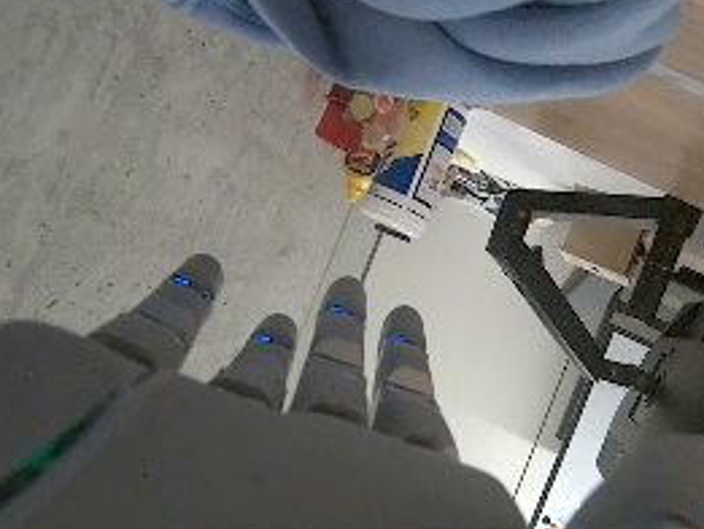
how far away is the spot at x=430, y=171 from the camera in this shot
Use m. Roughly 0.911 meters from the viewpoint.
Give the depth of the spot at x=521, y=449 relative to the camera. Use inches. Around 87.7 inches.
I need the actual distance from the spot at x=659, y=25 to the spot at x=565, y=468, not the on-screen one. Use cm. Close to 198.5 centimeters.
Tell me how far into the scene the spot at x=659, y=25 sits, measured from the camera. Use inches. Somewhere near 8.9 inches.
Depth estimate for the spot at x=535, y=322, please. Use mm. Roughly 2231 millimeters from the viewpoint.
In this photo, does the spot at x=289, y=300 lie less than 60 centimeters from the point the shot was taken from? No.
